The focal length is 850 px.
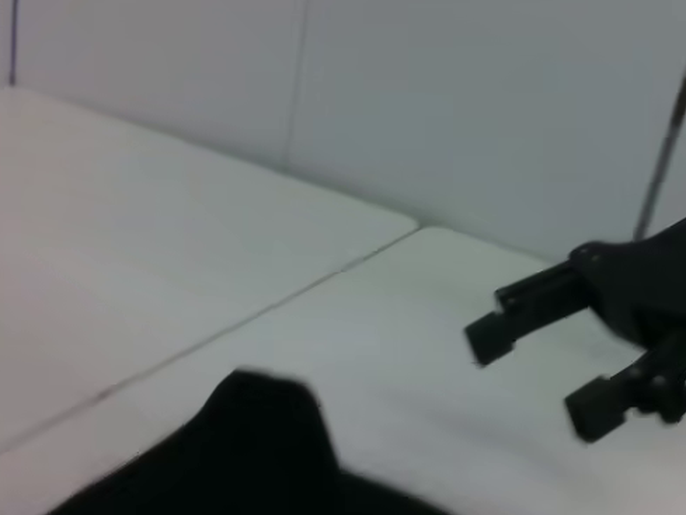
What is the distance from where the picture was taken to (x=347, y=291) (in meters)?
0.673

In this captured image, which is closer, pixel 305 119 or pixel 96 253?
pixel 96 253

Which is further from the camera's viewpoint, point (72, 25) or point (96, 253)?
point (72, 25)

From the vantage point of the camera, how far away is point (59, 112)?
99.2 cm

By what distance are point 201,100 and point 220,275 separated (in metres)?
0.365

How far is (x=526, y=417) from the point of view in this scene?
539 millimetres

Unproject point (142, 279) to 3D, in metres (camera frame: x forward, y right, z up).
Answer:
(0.624, -0.146, -0.016)

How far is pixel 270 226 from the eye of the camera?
77.3 centimetres

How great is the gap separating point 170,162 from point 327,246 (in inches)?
9.31

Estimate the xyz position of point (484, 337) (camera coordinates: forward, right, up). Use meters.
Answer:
(0.403, 0.067, -0.038)

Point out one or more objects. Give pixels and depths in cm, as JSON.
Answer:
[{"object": "bench", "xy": [125, 265], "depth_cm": 64.0}, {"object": "shirt", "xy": [267, 503], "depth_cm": 38.7}]

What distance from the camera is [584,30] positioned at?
0.766 metres

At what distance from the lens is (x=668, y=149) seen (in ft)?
2.507

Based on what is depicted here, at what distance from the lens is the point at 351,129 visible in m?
0.888

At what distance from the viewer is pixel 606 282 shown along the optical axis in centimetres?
37.6

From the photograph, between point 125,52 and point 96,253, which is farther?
point 125,52

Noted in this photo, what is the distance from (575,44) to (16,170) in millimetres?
522

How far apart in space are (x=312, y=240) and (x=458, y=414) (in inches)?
10.89
